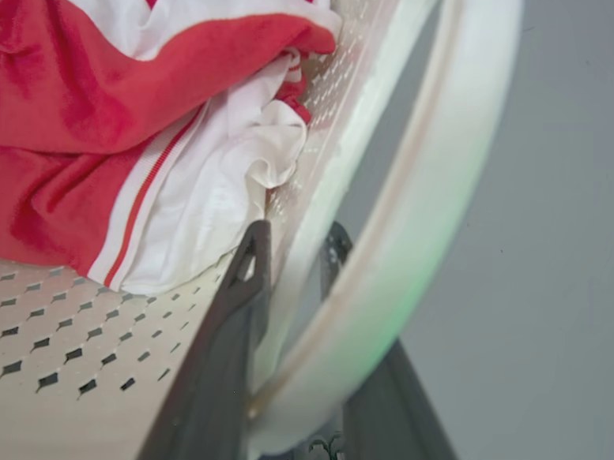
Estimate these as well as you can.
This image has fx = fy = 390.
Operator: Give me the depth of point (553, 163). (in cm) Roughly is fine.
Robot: 42 cm.
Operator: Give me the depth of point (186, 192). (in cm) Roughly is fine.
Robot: 18 cm.
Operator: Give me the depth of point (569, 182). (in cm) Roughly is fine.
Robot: 41 cm.
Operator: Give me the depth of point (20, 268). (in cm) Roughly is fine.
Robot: 19 cm.
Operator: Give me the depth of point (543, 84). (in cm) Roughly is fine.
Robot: 42 cm.
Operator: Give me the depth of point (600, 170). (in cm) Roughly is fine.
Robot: 42 cm.
